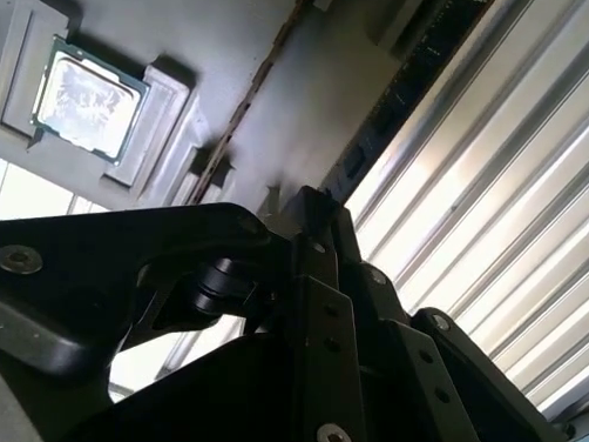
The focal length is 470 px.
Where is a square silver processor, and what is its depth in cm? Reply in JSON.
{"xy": [87, 105], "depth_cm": 17.6}
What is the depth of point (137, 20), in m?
0.172
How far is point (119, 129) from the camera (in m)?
0.181
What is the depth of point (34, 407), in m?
0.063
